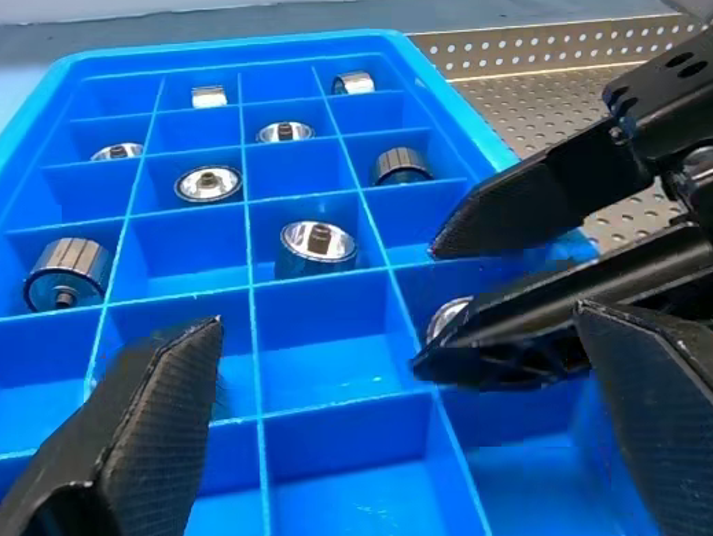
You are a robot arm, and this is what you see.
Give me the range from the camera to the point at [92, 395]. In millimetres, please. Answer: 71 mm
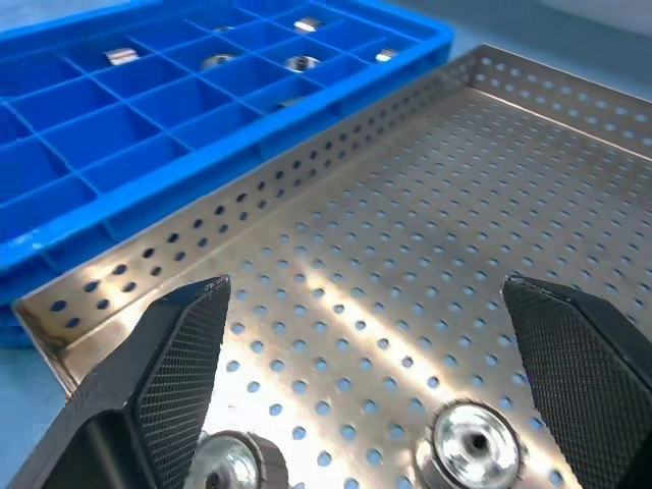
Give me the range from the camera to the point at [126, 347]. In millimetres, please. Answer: 65 mm
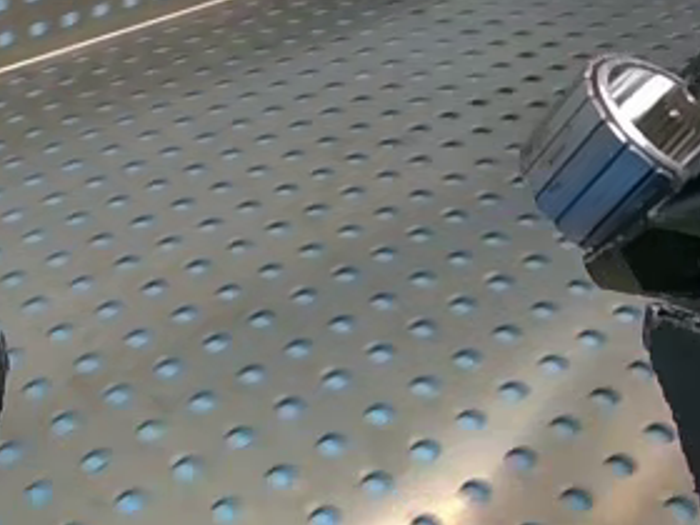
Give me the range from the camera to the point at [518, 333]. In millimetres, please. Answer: 269 mm
